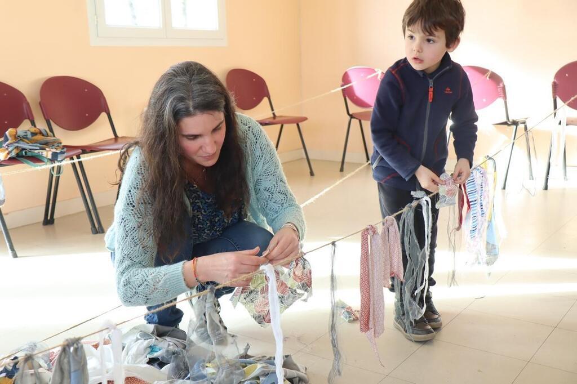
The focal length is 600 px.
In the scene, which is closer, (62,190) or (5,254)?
(5,254)

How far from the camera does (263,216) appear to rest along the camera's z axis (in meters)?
2.03

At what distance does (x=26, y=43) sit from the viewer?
362 centimetres

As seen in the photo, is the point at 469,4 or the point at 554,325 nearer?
the point at 554,325

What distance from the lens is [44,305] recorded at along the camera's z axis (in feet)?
8.23

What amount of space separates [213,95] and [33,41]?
2568 mm

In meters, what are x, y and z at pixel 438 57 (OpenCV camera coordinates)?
(0.50, -0.45, 2.04)

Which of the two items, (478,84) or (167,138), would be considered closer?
(167,138)

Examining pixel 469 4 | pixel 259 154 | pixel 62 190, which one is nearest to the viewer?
pixel 259 154

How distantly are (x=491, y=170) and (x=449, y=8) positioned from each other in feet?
2.38

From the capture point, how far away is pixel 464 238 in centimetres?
241

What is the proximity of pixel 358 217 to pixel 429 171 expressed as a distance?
5.56 ft

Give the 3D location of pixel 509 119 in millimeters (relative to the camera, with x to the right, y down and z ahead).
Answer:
(1633, -540, 4477)

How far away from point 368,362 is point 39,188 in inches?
104

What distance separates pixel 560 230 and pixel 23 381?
9.63 feet

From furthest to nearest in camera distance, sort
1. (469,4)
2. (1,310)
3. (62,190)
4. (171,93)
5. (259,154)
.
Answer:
1. (469,4)
2. (62,190)
3. (1,310)
4. (259,154)
5. (171,93)

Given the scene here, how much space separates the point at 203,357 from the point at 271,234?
1.51ft

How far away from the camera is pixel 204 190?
1.83m

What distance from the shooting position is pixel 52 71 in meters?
3.79

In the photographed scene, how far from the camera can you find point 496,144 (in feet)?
16.0

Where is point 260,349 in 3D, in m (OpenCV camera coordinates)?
(-0.10, 0.54, 2.07)

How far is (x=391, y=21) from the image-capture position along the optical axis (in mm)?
5160

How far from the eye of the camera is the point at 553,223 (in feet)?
11.2
